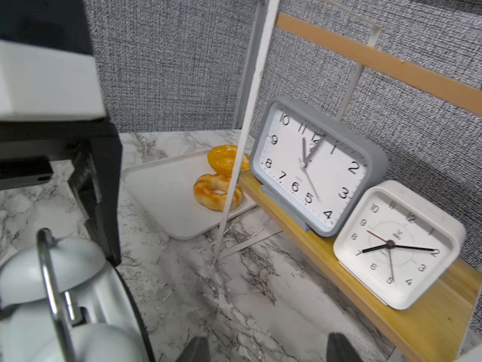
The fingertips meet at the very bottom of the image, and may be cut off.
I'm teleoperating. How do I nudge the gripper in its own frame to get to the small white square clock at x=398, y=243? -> 4.7 inches to the right / 1.7 inches down / 5.2 inches forward
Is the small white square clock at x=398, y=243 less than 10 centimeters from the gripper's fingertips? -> no
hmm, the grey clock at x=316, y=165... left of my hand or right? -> right
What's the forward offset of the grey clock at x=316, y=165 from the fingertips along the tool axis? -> about 8.2 inches
